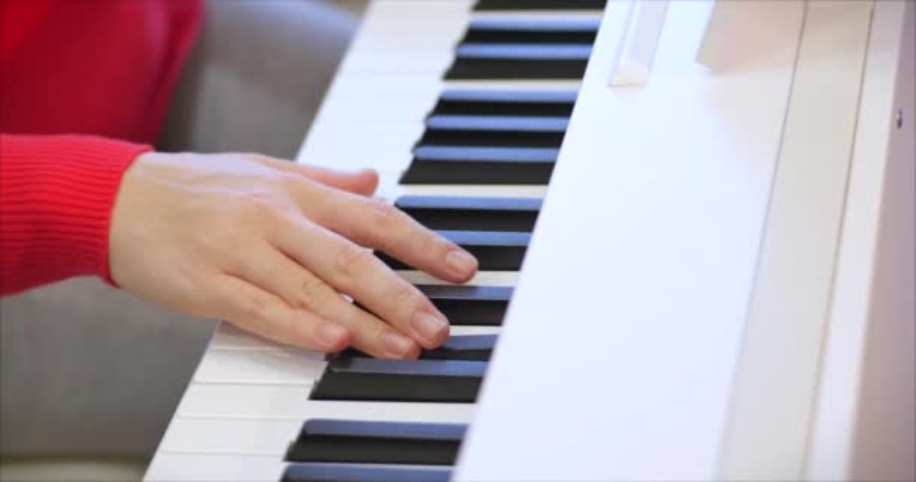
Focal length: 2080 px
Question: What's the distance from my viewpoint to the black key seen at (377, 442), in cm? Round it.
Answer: 99 cm, roughly.

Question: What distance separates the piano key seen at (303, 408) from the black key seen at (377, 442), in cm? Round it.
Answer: 5 cm or so.

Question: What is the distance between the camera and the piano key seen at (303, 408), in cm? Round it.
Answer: The camera is 102 cm from the piano key seen at (303, 408).

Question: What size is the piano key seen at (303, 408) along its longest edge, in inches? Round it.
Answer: 6 in or so.

